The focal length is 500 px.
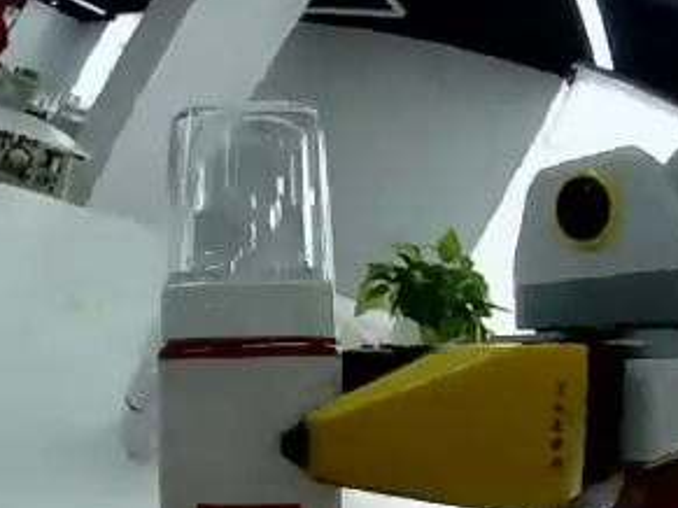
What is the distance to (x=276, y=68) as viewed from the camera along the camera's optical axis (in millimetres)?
3945

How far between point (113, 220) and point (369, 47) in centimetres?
299.1

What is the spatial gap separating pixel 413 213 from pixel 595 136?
4.135 ft

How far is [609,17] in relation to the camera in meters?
2.166

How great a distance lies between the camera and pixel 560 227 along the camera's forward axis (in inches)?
6.32

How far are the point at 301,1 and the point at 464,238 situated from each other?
1.852m

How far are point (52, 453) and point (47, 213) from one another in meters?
0.745

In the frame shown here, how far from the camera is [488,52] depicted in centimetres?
308.2

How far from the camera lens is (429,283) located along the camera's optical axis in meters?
1.265

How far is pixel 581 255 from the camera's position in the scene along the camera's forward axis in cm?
15.2

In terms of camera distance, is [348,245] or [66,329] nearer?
[66,329]

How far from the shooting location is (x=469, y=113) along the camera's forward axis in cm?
303.1

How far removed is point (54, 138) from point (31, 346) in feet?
7.633

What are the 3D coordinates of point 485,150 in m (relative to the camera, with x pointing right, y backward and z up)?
(0.912, -2.916, 0.656)

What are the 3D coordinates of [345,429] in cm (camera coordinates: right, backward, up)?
(0.1, -6.0, -2.2)

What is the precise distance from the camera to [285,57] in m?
3.940

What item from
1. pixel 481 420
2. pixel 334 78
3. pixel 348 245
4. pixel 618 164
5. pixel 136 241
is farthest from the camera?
pixel 334 78

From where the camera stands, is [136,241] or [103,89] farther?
[103,89]

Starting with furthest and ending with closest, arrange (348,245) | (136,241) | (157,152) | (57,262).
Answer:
1. (348,245)
2. (157,152)
3. (136,241)
4. (57,262)

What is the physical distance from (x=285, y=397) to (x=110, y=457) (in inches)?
14.01

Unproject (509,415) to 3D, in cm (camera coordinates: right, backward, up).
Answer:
(2.5, -6.6, -2.2)

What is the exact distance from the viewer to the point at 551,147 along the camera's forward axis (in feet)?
8.996

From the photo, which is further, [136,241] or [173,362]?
[136,241]
